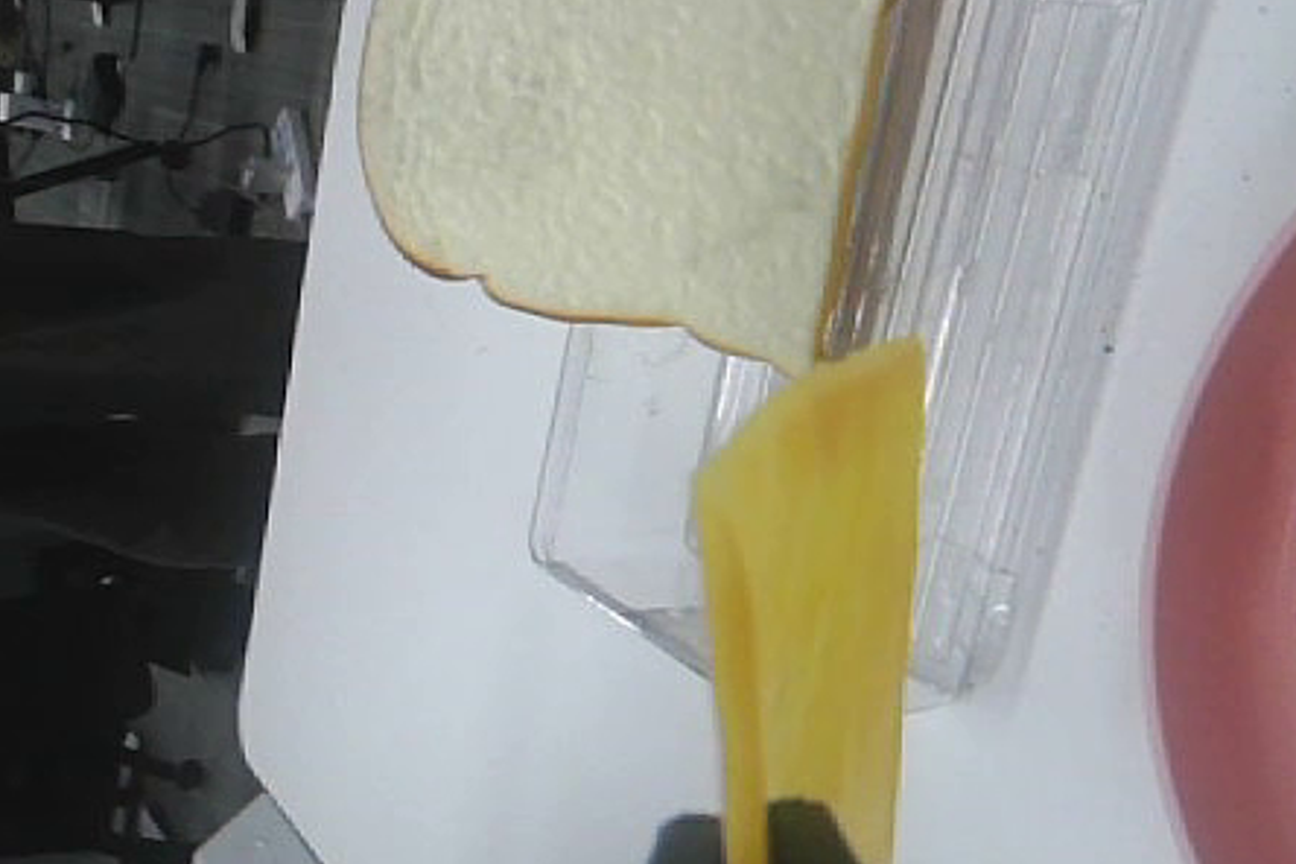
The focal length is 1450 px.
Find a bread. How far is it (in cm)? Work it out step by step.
Location: (614, 106)
Endpoints: (364, 66), (856, 164)
Apparent span = √((856 - 364)² + (164 - 66)²) = 502 px
Actual span ≈ 12.7 cm
Depth = focal length × actual span / apparent span = 1450 × 12.7 / 502 = 36.7 cm
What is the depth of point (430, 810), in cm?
56.1
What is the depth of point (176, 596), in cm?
225.2
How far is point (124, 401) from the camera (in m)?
1.292
